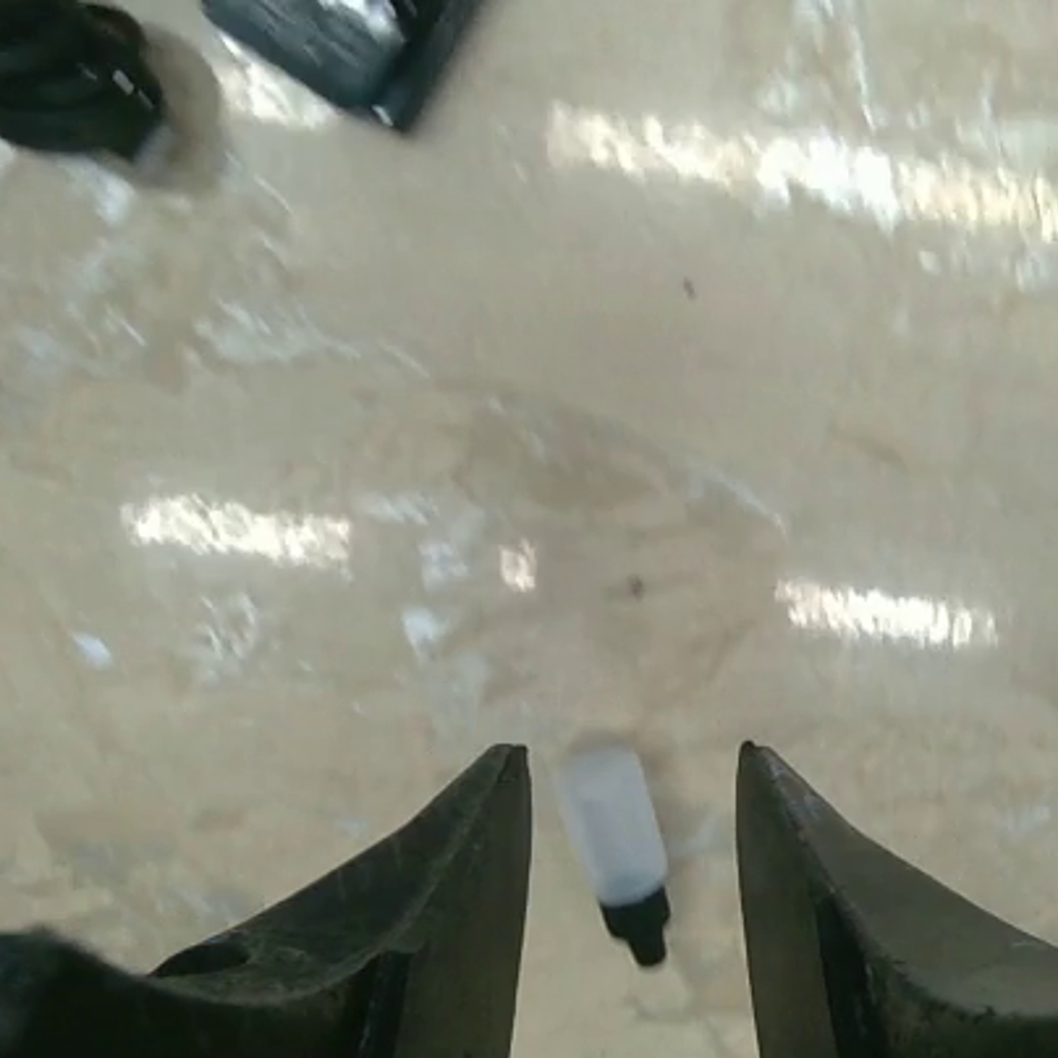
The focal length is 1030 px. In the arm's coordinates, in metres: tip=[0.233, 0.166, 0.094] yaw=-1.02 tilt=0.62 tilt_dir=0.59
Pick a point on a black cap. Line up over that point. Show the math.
Black cap: at (635, 923)
Where the gripper would land: (646, 626)
Gap right in the picture ≈ -0.002 m
Gap up in the picture ≈ -0.068 m
Picture right, in the arm's axes = (cos(yaw), sin(yaw)) = (cos(-1.02), sin(-1.02)) = (0.523, -0.852)
Picture up, in the arm's axes = (-sin(yaw), cos(yaw)) = (0.852, 0.523)
Move = gap right × picture right + gap up × picture up = -0.002 × (0.523, -0.852) + (-0.068) × (0.852, 0.523) = (-0.059, -0.034) m
Target = tip + move = (0.233, 0.166) + (-0.059, -0.034) = (0.174, 0.132) m
Length of the move = √((-0.059)² + (-0.034)²) = 0.068 m
Lined up before the move (within 0.02 m)? 0.068 ≥ 0.02, so no
